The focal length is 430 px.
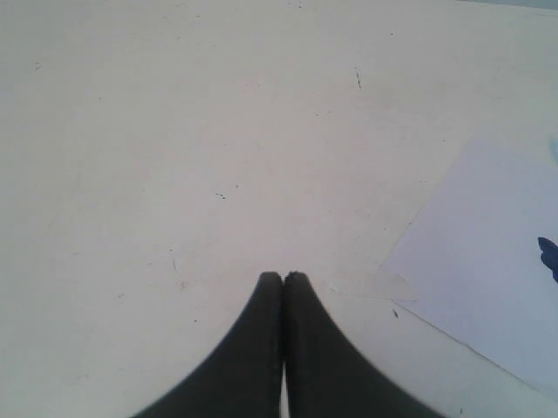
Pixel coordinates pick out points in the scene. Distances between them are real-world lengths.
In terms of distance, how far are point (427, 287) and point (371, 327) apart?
0.050 metres

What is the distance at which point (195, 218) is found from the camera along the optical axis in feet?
1.014

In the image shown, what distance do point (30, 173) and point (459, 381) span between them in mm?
324

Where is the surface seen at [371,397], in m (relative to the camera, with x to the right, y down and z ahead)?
(0.014, 0.031, 0.064)

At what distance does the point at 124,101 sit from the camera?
40.8cm

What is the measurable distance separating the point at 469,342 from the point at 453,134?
8.65 inches

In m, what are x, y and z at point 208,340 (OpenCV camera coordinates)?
(-0.039, 0.085, 0.244)

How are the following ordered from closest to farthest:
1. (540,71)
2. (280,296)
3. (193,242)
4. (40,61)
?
(280,296) < (193,242) < (40,61) < (540,71)

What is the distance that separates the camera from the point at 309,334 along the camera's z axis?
0.084 m

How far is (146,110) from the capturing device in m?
0.402

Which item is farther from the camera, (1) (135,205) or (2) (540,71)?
(2) (540,71)

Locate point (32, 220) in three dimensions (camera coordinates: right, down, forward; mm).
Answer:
(-168, 21, 298)

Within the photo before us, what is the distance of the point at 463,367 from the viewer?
0.243 metres

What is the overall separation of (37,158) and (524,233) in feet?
1.241

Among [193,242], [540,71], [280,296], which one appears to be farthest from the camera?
[540,71]

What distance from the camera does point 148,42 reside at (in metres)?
0.497

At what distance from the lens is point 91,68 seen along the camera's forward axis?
0.446m

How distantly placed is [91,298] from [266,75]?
11.64 inches

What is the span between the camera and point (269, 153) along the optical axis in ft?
1.210

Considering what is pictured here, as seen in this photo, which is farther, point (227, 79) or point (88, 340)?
point (227, 79)

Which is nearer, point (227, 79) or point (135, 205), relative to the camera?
point (135, 205)

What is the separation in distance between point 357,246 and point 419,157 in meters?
0.126

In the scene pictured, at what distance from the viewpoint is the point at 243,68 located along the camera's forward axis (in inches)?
18.55
